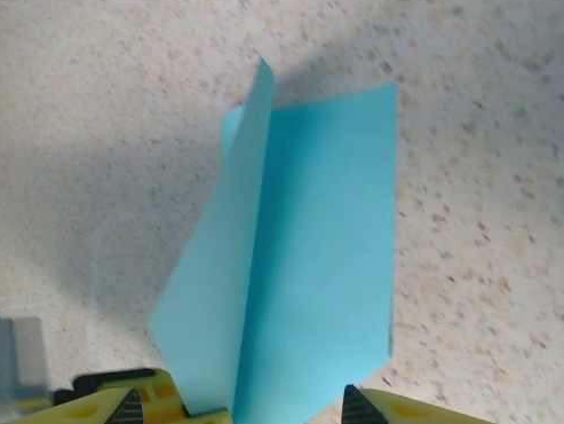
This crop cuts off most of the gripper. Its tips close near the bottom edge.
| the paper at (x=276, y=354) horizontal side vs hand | right |
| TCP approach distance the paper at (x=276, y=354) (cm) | 10.1 |
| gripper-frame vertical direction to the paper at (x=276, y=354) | down |
